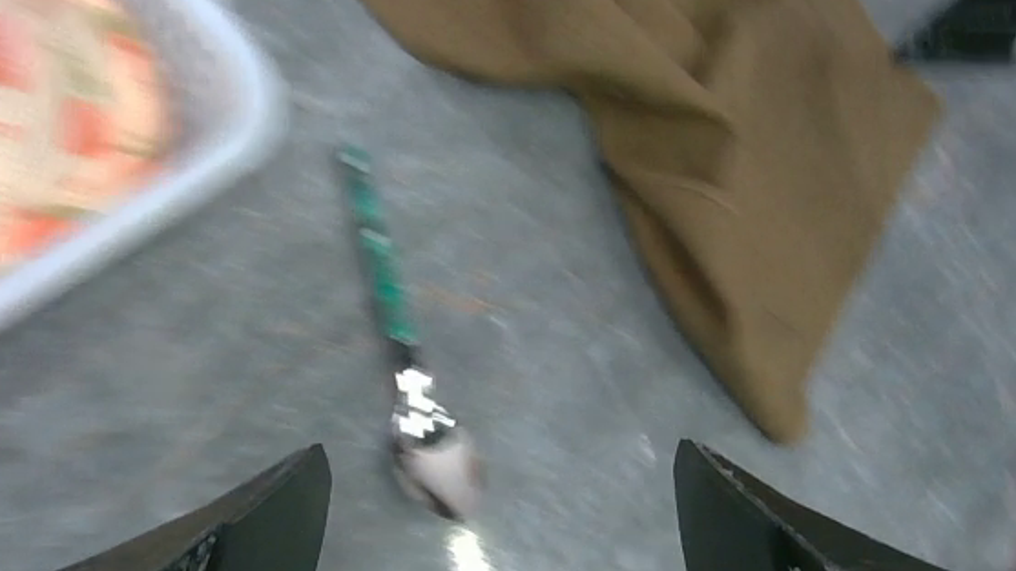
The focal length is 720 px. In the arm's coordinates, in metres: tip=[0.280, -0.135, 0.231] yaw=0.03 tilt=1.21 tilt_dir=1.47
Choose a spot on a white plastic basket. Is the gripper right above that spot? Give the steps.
White plastic basket: pixel (228, 97)
Where the gripper would land: (360, 543)
Gap right in the picture ≈ -0.074 m
Gap up in the picture ≈ 0.161 m
Picture right, in the arm's axes = (cos(yaw), sin(yaw)) = (cos(0.03), sin(0.03)) = (1.000, 0.030)
Picture up, in the arm's axes = (-sin(yaw), cos(yaw)) = (-0.030, 1.000)
Move = gap right × picture right + gap up × picture up = -0.074 × (1.000, 0.030) + 0.161 × (-0.030, 1.000) = (-0.079, 0.159) m
Goal = tip + move = (0.280, -0.135) + (-0.079, 0.159) = (0.201, 0.024) m
Distance to move = √((-0.079)² + 0.159²) = 0.178 m
Lined up (within 0.02 m)? 0.178 ≥ 0.02, so no
